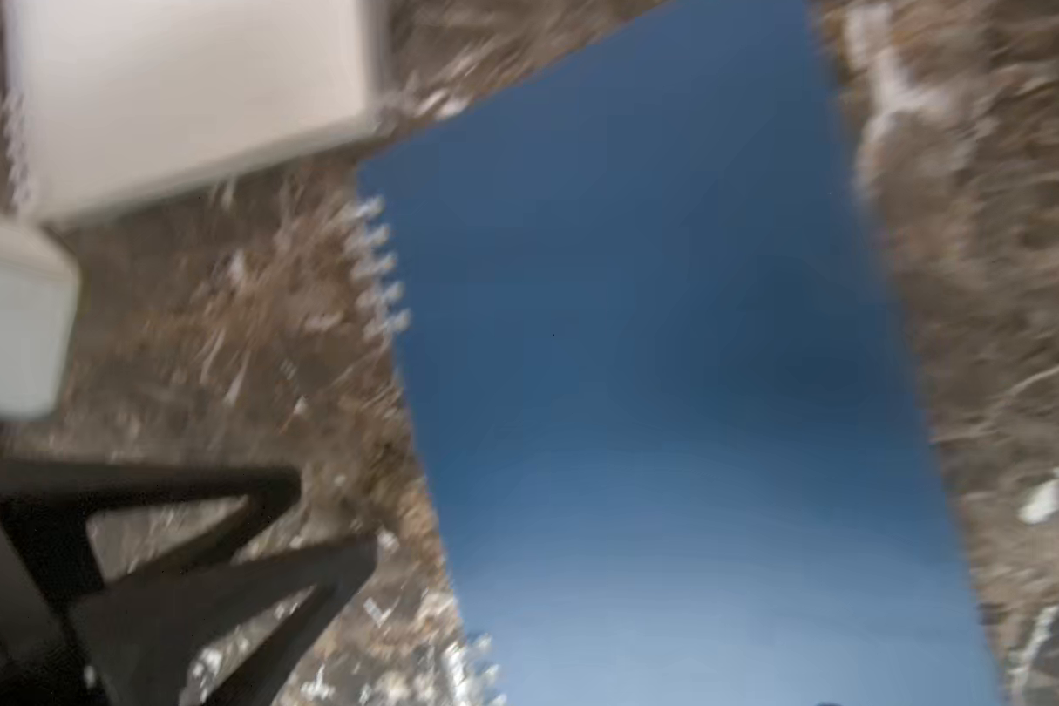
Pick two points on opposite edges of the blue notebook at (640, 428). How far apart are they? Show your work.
True size ≈ 15.7 cm
Edges: (429, 487), (910, 355)
Apparent size = √((910 - 429)² + (487 - 355)²) = 499 px
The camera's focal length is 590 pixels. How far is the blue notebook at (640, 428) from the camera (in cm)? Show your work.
Distance from the camera = focal length × true size / apparent size = 590 × 15.7 / 499 = 18.6 cm
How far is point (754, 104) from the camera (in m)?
0.168
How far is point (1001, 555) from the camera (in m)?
0.153
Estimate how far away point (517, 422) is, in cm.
19.6
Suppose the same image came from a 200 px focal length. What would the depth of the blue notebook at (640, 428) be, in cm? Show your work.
Distance from the camera = focal length × true size / apparent size = 200 × 15.7 / 499 = 6.3 cm
